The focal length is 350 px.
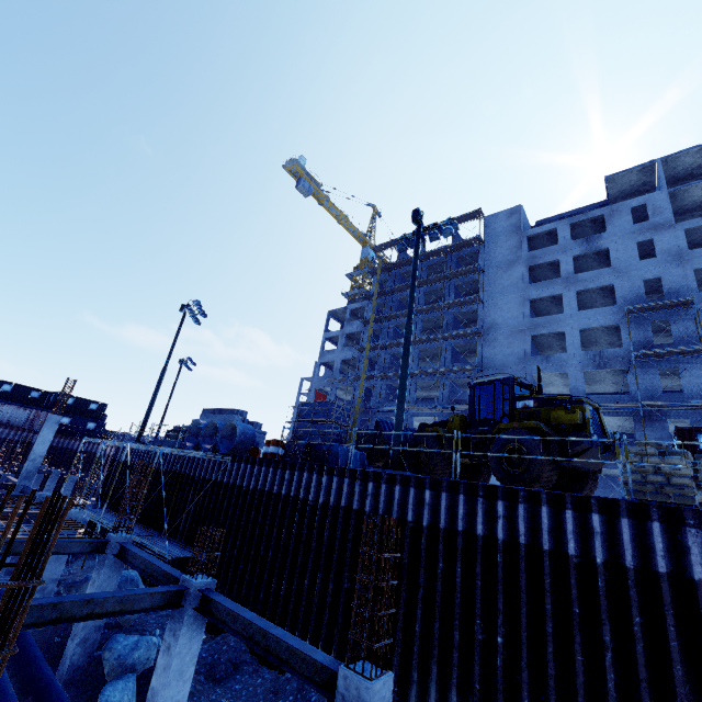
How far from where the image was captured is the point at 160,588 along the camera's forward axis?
7.81 metres

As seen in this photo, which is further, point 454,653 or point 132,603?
point 454,653

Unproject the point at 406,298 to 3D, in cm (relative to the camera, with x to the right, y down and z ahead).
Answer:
(751, -706, 4756)

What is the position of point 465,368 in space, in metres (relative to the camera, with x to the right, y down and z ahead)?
(11.41, 1.69, 34.94)

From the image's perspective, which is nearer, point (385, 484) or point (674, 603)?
point (674, 603)

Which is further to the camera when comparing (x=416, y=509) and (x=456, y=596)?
(x=416, y=509)

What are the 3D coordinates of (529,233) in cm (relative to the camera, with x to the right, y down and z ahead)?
(1946, -1287, 3831)

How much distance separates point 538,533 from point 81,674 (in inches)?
526

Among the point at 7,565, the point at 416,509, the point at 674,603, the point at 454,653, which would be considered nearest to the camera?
the point at 7,565

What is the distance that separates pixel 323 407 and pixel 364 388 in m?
29.2

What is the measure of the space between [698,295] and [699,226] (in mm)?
6552

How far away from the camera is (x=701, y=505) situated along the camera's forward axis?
27.3 ft

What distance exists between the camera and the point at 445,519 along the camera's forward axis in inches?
376

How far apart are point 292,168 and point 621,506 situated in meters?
63.8

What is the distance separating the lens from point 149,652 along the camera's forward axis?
35.4ft

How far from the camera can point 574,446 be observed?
33.6ft

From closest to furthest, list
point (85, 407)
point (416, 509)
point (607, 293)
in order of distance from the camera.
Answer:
point (416, 509) < point (607, 293) < point (85, 407)

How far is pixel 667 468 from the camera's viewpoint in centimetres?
804

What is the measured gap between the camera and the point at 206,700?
9758mm

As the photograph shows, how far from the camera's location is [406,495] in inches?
417

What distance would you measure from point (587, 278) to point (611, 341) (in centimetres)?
669

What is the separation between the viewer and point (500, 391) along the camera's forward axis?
48.5 ft

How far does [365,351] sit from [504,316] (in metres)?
16.0
